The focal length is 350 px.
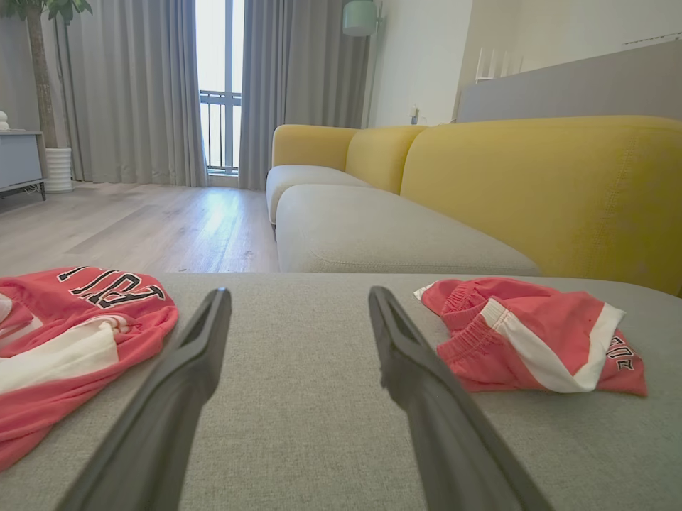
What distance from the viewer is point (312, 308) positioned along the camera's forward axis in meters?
0.397

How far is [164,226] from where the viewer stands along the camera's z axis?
2.065 metres

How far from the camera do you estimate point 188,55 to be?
327.7cm

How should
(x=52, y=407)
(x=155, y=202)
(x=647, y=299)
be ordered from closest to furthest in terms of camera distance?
(x=52, y=407) < (x=647, y=299) < (x=155, y=202)

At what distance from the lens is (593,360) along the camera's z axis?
305 millimetres

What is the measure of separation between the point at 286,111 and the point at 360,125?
2.656 ft

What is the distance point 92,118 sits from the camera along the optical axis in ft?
10.571

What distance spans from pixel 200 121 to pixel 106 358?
378.1cm

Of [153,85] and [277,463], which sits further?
[153,85]

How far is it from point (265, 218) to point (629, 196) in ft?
6.894

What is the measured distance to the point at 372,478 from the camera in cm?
21.2

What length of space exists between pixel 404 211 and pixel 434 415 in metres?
1.143

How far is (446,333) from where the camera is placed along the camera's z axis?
0.374m

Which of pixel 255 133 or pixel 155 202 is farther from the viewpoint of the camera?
pixel 255 133

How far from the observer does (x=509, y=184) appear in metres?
1.055

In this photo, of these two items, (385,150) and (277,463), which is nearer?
(277,463)

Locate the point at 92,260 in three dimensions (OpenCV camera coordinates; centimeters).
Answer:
(-111.3, 1.8, 142.7)

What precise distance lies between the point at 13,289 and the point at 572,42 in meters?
2.083

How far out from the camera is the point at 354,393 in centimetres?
27.4

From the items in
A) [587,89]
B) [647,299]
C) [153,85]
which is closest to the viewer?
[647,299]

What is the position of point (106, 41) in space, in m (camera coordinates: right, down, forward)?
(-2.249, -2.079, 3.097)

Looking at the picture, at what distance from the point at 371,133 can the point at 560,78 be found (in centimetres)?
124.2

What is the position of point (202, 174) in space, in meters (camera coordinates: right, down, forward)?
(-1.483, -0.872, 3.617)
